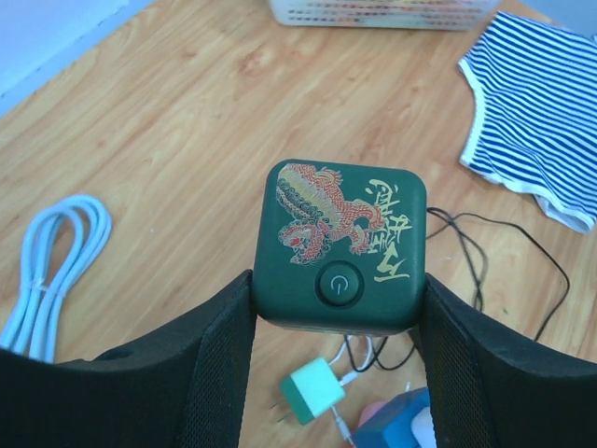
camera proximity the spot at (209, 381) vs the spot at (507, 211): the spot at (209, 381)
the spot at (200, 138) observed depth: 455 mm
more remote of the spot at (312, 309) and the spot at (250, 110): the spot at (250, 110)
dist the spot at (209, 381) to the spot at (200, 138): 400 mm
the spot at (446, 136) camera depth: 478 mm
